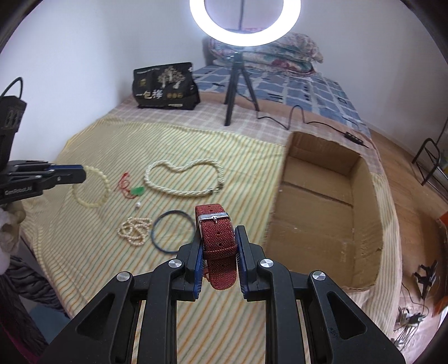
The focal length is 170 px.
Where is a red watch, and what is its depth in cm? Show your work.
Pixel: (213, 220)
Edges: (203, 249), (235, 243)
Span in pixels = √((235 − 203)² + (249 − 243)²) = 33 px
Real span ≈ 1.9 cm
Depth = focal length × real span ÷ span in pixels = 170 × 1.9 ÷ 33 = 9.8 cm
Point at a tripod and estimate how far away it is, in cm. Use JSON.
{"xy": [238, 63], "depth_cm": 35.2}
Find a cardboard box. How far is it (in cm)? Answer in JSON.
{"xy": [325, 223], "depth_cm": 23.5}
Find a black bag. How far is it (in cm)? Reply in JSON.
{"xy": [167, 86], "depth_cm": 45.3}
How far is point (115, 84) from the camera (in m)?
0.502
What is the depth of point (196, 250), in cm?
9.0
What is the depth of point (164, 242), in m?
0.231
